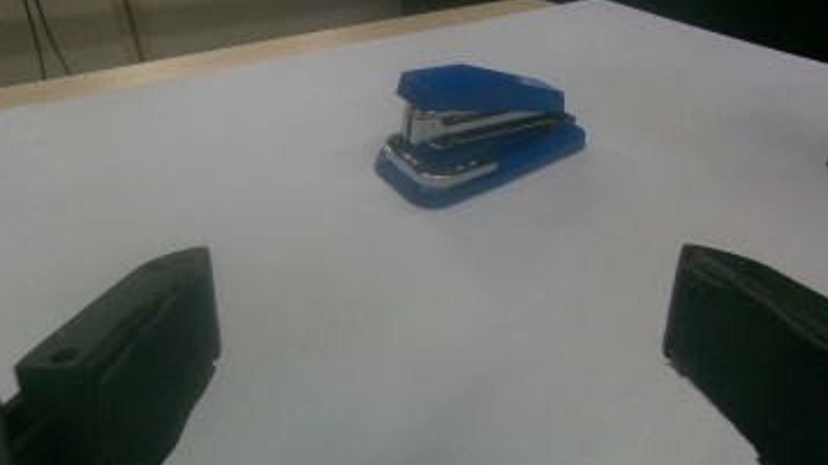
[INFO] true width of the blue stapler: 6.8 centimeters
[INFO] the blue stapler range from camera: 28.5 centimeters
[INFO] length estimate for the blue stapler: 10.9 centimeters
